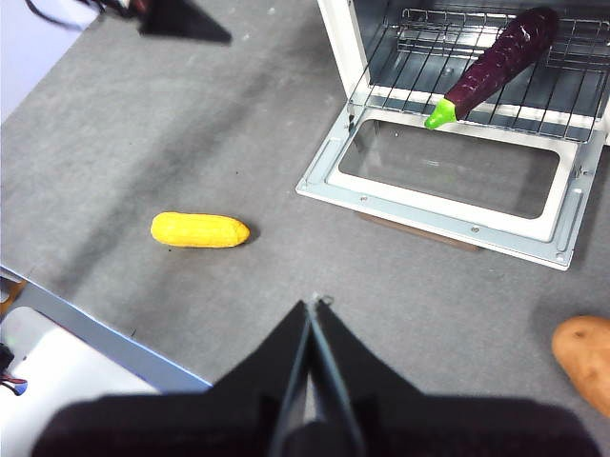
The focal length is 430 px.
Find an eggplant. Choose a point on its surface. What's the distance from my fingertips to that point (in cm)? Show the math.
Where the fingertips would meet: at (312, 309), depth: about 13.4 cm
Eggplant: at (498, 59), depth: about 41.7 cm
Ahead = object depth - fingertip depth = 41.7 - 13.4 = 28.3 cm
Right of the fingertips: about 18.0 cm
Down from the fingertips: about -18.8 cm
Straight-line distance = sqrt(ahead^2 + right^2 + down^2) = sqrt(28.3^2 + 18.0^2 + (-18.8)^2) = 38.4 cm
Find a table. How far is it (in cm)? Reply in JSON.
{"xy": [191, 124], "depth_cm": 67.6}
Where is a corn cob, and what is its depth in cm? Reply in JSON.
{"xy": [199, 229], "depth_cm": 52.2}
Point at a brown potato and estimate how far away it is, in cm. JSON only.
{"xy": [586, 363], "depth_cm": 33.9}
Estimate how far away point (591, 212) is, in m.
0.447
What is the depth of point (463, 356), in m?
0.413
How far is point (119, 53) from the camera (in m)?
0.823
